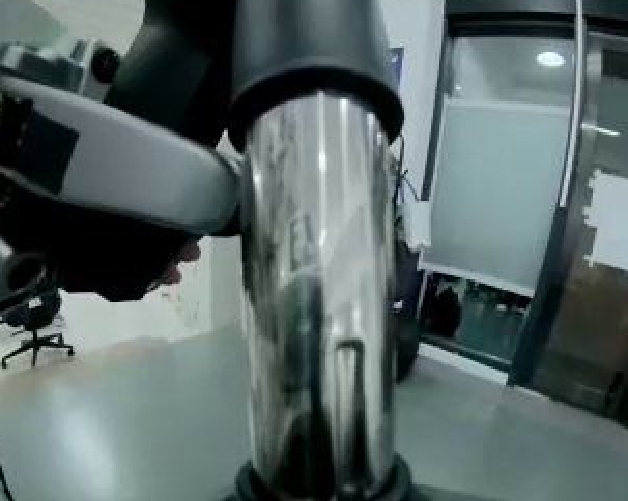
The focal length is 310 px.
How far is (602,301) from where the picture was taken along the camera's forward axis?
1640 millimetres

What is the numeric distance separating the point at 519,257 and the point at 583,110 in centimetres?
114.0

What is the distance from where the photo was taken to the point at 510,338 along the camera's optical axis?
6.745ft

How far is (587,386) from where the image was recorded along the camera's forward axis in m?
1.640

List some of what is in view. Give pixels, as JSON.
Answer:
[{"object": "chrome wand", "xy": [320, 303]}]

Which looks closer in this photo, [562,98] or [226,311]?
[562,98]

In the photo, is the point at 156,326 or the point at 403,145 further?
the point at 156,326

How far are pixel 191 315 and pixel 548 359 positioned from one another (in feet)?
10.866

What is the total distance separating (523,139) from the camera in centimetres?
200.7

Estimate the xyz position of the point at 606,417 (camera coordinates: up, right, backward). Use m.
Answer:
(-1.090, 2.153, -1.514)

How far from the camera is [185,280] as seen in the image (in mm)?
3199

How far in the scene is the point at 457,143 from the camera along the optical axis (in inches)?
91.00

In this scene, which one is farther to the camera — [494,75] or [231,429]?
[494,75]

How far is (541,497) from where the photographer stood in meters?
0.916

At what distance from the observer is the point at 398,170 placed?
1980 millimetres

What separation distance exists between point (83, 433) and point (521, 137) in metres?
3.243

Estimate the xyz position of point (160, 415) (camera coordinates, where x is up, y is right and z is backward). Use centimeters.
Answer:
(-81.8, -81.5, -137.3)

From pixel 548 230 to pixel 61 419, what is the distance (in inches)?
127.00
